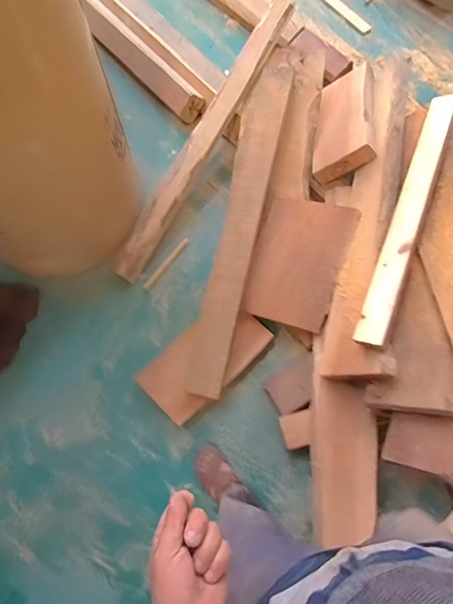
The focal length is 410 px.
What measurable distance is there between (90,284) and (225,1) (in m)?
1.545

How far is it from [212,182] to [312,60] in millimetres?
601

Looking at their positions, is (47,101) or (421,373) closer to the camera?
(47,101)

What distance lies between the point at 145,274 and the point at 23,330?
48.3 centimetres

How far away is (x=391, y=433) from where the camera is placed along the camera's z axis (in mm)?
1144

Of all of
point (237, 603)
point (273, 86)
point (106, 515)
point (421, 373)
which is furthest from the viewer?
point (273, 86)

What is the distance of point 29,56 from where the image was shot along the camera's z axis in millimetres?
889

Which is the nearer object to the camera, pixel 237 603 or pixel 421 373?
pixel 237 603

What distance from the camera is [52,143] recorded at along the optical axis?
1086mm

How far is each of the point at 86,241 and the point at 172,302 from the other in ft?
1.193

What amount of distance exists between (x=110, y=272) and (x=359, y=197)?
3.088 ft

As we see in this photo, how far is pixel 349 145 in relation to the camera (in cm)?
149.0

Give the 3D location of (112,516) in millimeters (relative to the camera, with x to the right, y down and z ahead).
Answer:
(-348, 654, 1252)

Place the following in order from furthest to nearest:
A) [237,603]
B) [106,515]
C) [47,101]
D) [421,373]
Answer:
[106,515] → [421,373] → [47,101] → [237,603]

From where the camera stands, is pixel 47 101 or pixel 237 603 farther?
pixel 47 101

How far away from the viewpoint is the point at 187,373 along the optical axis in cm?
131.0

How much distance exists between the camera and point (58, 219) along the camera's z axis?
1.289 meters

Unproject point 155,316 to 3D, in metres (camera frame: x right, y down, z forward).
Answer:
(-0.261, 0.053, 1.499)

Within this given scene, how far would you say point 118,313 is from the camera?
150.3cm

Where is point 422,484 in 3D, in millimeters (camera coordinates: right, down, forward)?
(623, 579, 1300)

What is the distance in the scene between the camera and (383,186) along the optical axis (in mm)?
1375

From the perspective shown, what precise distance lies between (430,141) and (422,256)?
16.78 inches

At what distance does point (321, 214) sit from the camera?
1440 mm
